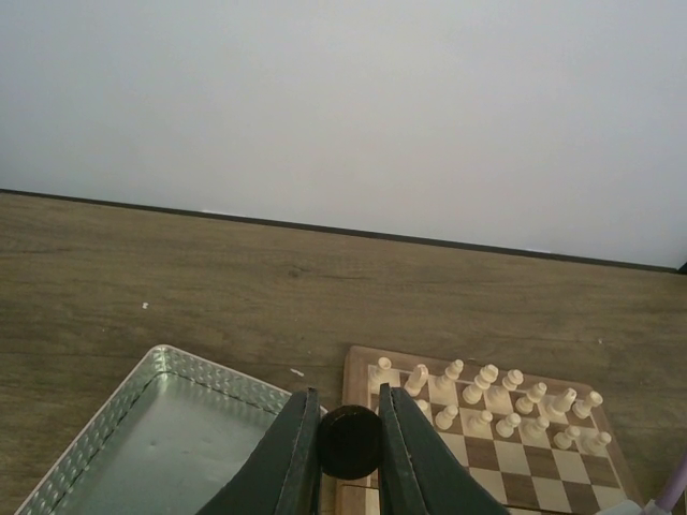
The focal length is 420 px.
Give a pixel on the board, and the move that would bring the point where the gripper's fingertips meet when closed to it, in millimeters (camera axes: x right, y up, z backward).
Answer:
(354,386), offset (6, -89, -319)

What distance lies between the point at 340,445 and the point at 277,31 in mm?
492

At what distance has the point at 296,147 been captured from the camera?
0.562 meters

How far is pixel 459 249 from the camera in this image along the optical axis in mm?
665

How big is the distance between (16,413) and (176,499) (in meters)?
0.157

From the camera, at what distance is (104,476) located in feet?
1.088

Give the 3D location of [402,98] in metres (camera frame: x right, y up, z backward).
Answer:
(0.068, 0.205, -0.528)

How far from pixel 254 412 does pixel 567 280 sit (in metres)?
0.528

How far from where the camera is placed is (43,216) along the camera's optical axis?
20.52 inches

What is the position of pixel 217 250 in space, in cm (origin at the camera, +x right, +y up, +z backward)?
(-16.9, 1.4, -54.6)

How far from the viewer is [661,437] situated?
0.483 metres

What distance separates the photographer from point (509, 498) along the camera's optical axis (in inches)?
14.39

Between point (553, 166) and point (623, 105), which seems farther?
point (553, 166)

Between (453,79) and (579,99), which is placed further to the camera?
(579,99)

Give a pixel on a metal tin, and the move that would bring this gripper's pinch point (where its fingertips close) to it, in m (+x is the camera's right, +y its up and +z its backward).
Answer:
(161,451), offset (-0.159, -0.127, -0.260)

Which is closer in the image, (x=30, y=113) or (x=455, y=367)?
(x=455, y=367)

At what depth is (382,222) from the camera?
666 millimetres

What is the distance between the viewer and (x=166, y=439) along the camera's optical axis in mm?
363

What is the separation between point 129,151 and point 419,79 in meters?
0.383
